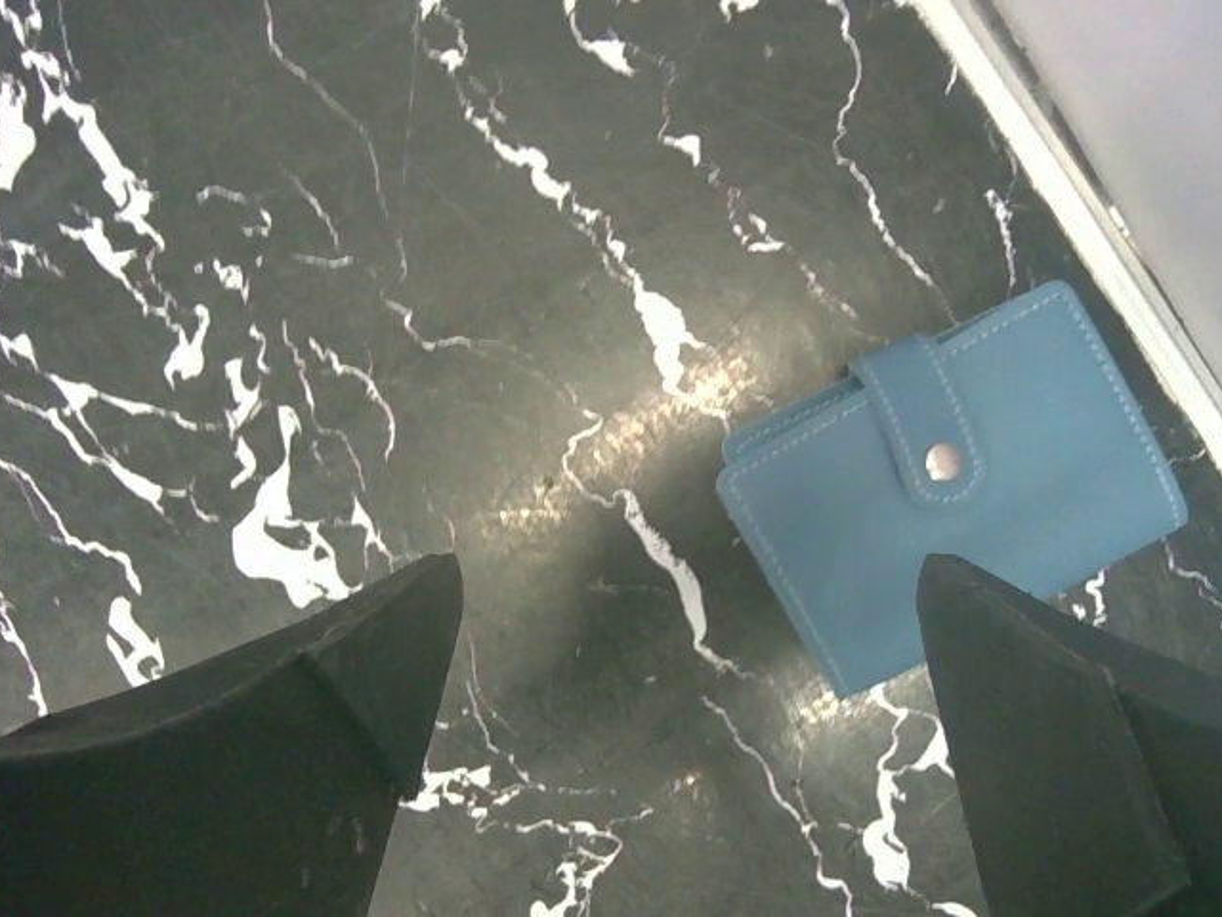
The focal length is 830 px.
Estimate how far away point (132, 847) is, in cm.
6.3
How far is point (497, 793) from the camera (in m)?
0.24
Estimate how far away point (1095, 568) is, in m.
0.22
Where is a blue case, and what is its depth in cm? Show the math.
Pixel: (1003, 396)
Edges: (766, 573), (1127, 389)
Size in the image = √((1127 − 766)² + (573 − 389)²) = 405 px
Actual size ≈ 10.4 cm
Distance from the camera = focal length × actual size ÷ size in the image = 830 × 10.4 ÷ 405 = 21.3 cm
